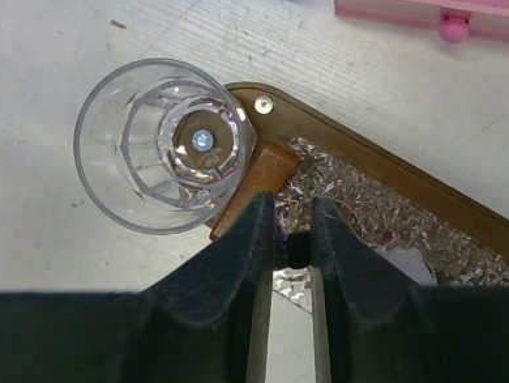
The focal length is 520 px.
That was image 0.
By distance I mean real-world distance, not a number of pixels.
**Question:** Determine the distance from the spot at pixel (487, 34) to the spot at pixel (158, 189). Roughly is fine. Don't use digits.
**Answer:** twenty-three centimetres

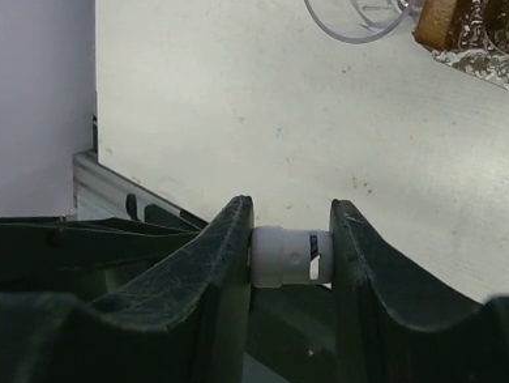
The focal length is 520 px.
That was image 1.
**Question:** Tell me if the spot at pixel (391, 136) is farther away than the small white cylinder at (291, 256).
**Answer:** yes

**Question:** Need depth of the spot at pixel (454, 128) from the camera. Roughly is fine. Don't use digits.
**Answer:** thirty-eight centimetres

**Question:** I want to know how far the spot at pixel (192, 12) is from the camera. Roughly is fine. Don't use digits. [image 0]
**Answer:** thirty-five centimetres

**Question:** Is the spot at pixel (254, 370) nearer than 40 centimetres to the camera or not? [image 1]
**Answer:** no

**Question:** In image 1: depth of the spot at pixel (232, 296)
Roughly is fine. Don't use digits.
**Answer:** ten centimetres

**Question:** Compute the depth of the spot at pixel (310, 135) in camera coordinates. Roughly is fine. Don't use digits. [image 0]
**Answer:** thirty-two centimetres

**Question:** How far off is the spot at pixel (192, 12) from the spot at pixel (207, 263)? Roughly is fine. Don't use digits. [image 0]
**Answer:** twenty-nine centimetres

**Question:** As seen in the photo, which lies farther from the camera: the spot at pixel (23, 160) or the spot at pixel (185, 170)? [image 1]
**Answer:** the spot at pixel (23, 160)

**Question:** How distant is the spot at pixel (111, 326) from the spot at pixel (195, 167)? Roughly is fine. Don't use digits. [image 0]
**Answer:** thirty centimetres

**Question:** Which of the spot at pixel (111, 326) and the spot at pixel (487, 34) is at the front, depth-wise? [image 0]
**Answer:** the spot at pixel (111, 326)

